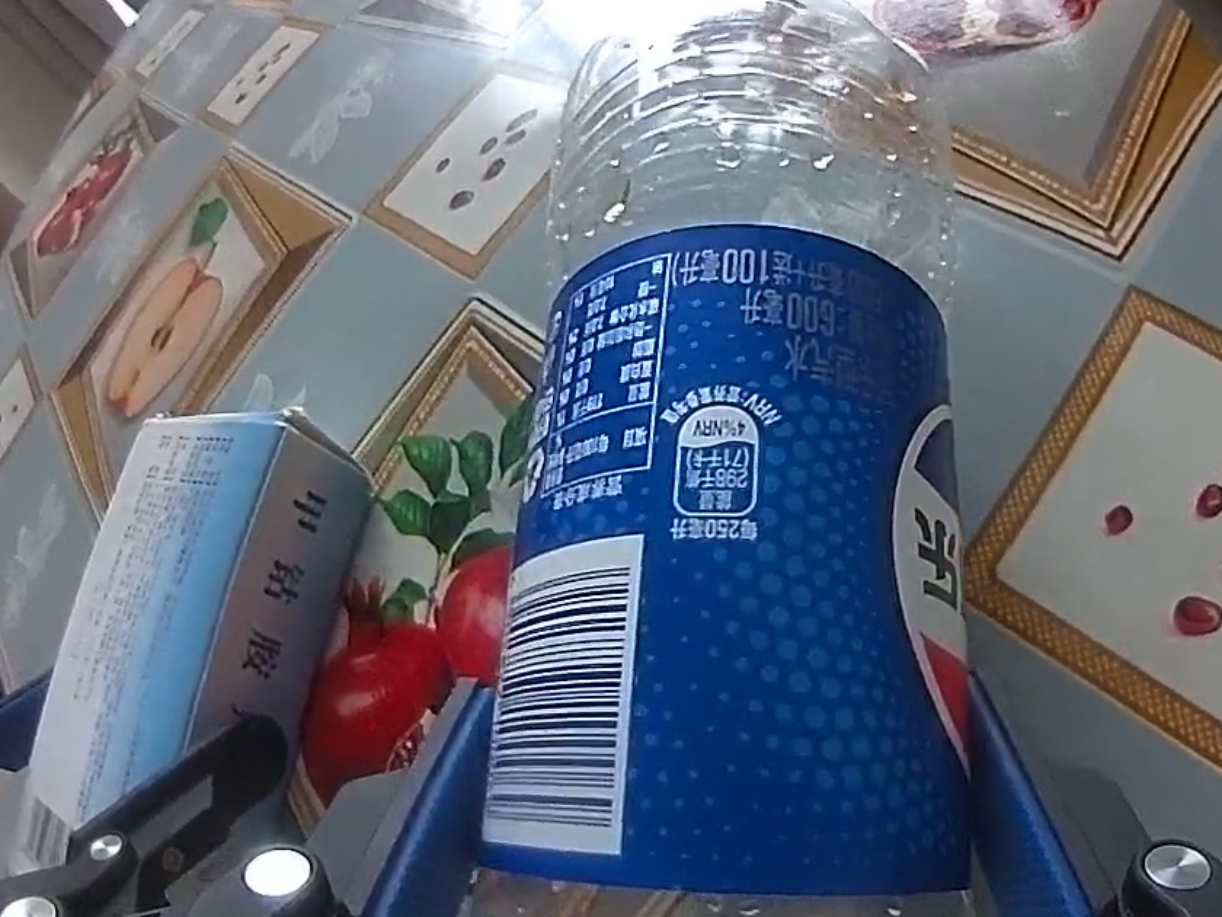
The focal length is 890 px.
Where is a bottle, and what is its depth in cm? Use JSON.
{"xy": [744, 146], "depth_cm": 11.6}
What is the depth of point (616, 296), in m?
0.109
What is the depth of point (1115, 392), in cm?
14.7
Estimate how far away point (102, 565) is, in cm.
17.6
